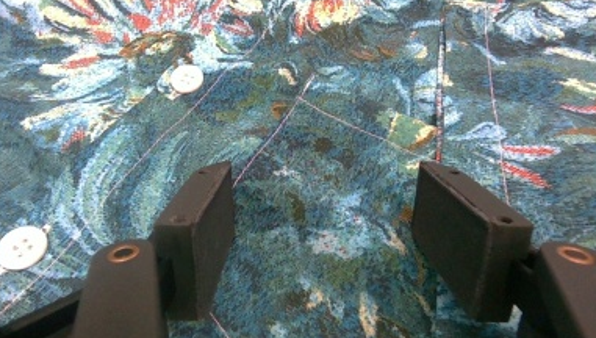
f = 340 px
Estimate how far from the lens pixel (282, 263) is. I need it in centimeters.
roughly 9.0 centimeters

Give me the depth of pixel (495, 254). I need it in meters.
roughly 0.067 meters

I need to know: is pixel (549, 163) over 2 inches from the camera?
yep

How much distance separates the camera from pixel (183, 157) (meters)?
roughly 0.110 meters

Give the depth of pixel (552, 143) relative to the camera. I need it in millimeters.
roughly 101 millimeters

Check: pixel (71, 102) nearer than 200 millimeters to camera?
yep

